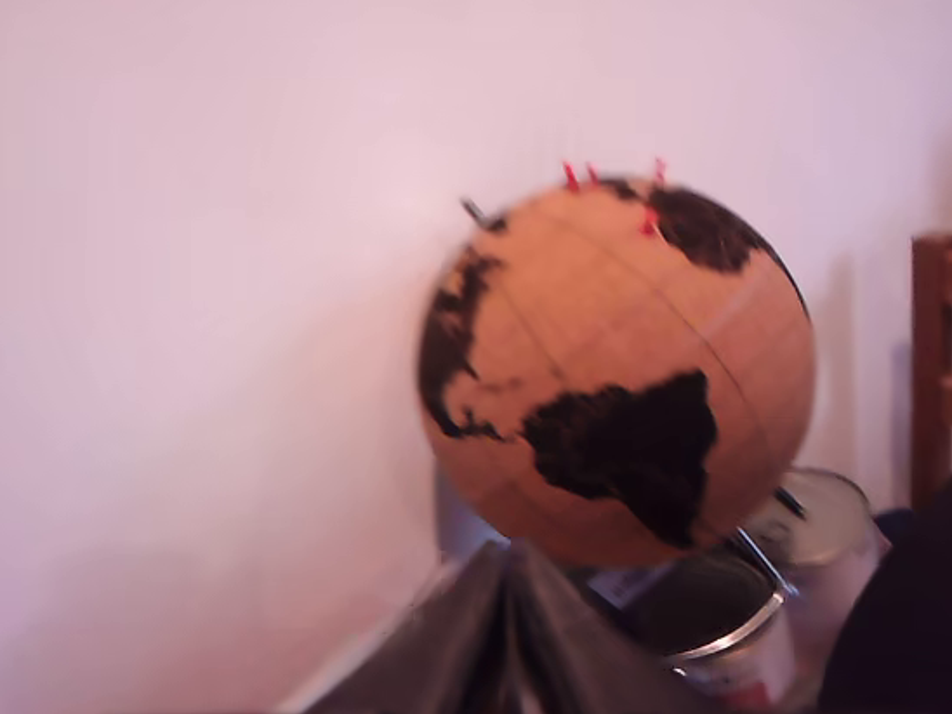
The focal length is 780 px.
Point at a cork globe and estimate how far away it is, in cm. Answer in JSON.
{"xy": [617, 344], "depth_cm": 39.4}
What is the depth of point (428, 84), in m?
0.538
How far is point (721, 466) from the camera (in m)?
0.418
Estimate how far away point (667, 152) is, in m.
0.664
